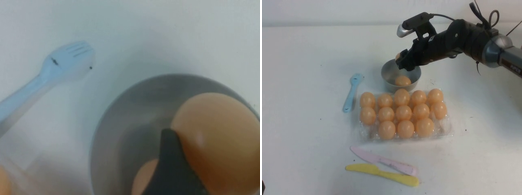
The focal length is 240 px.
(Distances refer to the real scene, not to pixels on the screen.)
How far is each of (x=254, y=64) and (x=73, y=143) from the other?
0.19m

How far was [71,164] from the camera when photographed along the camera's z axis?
0.718 ft

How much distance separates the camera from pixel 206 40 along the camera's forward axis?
0.26m

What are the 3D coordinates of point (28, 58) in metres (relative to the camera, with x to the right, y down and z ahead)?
(-0.107, -0.046, 0.270)

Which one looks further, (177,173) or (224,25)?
(224,25)

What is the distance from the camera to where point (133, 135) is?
207mm

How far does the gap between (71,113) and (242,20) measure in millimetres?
207

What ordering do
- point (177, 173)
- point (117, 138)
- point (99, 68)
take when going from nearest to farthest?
point (177, 173) → point (117, 138) → point (99, 68)

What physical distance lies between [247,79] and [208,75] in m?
0.04

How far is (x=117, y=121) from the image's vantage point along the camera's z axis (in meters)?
0.20

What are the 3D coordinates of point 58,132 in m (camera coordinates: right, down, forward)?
(-0.064, 0.030, 0.232)

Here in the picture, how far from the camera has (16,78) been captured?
260 mm

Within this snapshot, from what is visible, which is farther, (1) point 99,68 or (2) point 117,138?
(1) point 99,68

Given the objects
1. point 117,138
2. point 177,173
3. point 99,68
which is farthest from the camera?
point 99,68

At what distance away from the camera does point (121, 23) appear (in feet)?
0.92

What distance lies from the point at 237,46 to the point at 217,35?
0.02 meters

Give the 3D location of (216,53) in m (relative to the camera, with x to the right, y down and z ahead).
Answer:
(0.092, -0.048, 0.253)

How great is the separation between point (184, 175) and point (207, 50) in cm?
20.7

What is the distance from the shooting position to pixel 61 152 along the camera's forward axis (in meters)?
0.22

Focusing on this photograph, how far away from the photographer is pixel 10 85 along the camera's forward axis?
257mm

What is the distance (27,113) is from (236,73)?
0.21 m

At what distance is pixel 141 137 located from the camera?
0.21 meters
